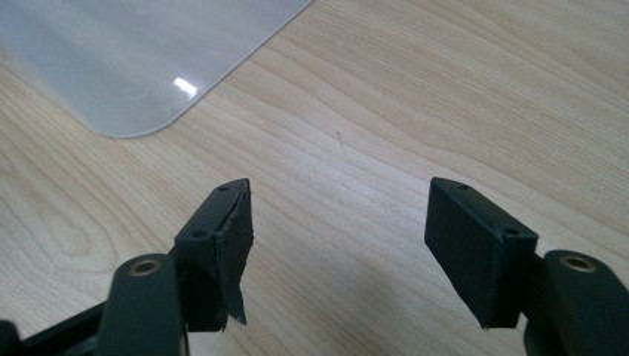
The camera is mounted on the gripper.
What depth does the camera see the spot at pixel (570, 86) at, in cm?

Maybe 17.4cm.

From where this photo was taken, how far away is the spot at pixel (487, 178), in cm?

It's about 14.7cm away.

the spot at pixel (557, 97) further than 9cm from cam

yes

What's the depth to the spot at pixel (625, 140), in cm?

The spot at pixel (625, 140) sits about 15.8cm away.

